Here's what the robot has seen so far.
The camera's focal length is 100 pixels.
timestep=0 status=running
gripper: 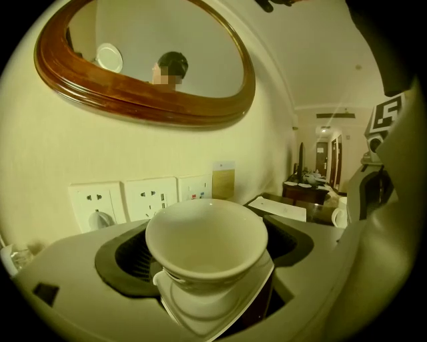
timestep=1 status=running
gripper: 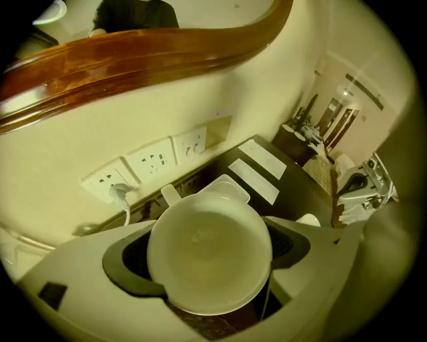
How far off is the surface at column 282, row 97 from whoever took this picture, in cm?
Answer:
48.1 cm
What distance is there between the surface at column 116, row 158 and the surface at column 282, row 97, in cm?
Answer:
84.1 cm
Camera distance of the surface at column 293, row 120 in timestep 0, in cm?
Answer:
156.2 cm
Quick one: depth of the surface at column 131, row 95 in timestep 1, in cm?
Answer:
9.9 cm
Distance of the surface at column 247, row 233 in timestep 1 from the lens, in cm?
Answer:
8.3 cm
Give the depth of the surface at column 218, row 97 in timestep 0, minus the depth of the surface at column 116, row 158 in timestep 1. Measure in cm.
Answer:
9.4 cm
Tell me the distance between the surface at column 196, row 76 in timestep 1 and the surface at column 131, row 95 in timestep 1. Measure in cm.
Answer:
11.1 cm
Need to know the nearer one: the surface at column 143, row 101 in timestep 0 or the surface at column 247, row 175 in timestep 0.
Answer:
The surface at column 143, row 101 in timestep 0
